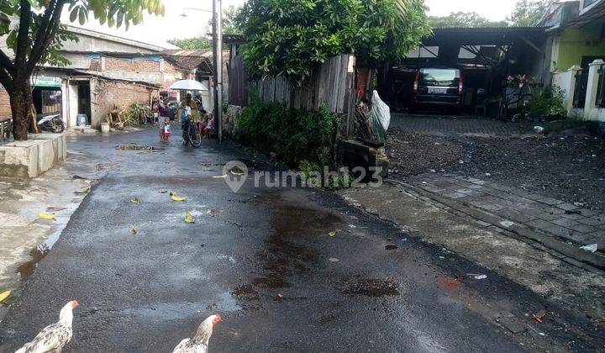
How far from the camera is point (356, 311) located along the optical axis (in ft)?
12.6

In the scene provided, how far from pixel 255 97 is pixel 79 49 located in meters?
17.8

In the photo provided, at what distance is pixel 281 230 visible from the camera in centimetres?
607

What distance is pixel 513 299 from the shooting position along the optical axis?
4098 millimetres

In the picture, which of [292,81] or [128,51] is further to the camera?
[128,51]

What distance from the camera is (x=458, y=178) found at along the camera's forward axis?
26.9 ft

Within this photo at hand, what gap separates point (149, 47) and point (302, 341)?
3380cm

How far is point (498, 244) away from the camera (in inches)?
211

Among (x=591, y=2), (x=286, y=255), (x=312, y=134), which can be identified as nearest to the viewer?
(x=286, y=255)

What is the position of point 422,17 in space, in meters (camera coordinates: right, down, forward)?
(2.56, -3.41, 10.07)

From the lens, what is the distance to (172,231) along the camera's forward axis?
5.87 meters

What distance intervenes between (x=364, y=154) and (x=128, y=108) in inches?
818

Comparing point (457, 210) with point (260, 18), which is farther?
point (260, 18)

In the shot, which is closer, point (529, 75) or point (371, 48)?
point (371, 48)

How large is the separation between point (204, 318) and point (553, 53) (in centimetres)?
1592

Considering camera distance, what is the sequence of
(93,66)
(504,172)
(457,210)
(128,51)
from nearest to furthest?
(457,210) → (504,172) → (93,66) → (128,51)

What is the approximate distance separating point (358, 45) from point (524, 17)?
33.4 meters

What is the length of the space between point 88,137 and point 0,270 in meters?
16.3

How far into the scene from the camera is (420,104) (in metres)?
16.2

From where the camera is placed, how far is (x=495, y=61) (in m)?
19.8

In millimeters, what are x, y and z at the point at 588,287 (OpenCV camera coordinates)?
(2586, 1006, 4254)

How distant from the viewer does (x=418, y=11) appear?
33.5 feet

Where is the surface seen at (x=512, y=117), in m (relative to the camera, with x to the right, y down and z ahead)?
(6.74, -1.90, 15.08)
